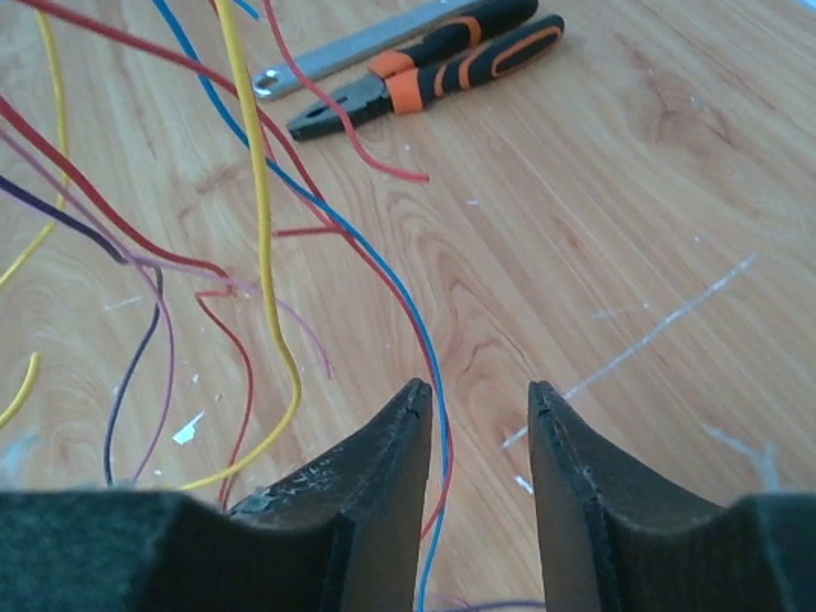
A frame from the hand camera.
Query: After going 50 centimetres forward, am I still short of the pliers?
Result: no
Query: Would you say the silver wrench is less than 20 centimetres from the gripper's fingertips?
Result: no
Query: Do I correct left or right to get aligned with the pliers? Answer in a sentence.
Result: To reach the pliers, the hand has to go left.
